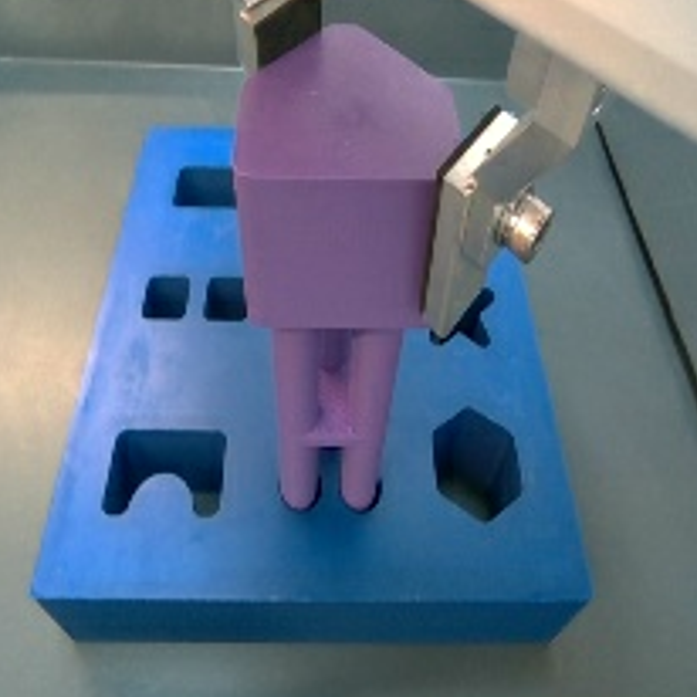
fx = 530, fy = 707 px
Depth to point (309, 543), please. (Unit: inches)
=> 8.6in.
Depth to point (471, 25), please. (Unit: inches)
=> 17.4in.
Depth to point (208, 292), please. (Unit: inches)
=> 10.9in.
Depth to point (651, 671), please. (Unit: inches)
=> 9.9in.
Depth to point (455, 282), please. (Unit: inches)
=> 4.7in.
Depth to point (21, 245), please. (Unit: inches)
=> 13.8in.
